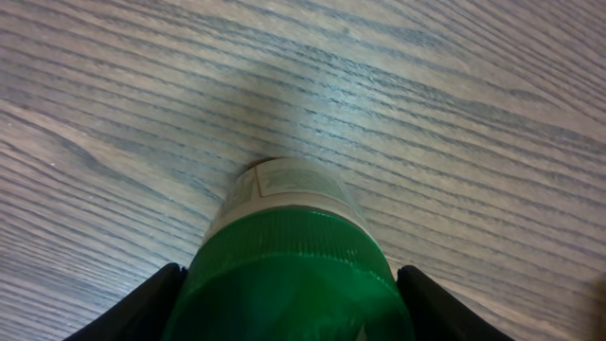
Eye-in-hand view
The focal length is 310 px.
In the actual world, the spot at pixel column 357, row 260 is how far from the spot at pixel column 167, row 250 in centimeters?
12.3
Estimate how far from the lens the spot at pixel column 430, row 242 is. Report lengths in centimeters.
17.6
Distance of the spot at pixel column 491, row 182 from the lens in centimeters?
17.5
